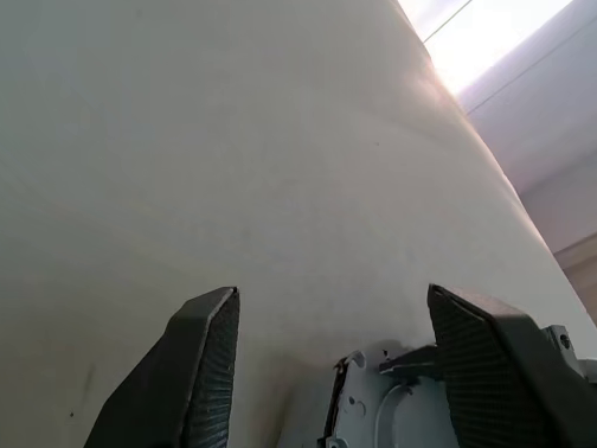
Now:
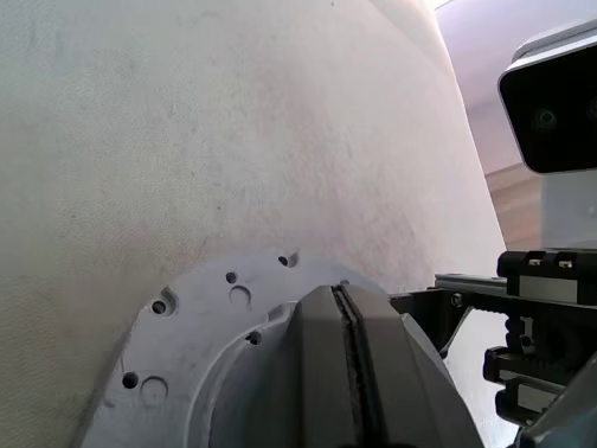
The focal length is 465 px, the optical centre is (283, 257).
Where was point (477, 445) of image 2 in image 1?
on the gripper
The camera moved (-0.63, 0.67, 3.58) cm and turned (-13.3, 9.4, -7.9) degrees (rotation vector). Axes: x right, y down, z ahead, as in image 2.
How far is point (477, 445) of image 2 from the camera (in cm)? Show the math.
Same point in image 1: it moves with the camera, so can't triangulate
Estimated depth ~ 6.0 cm
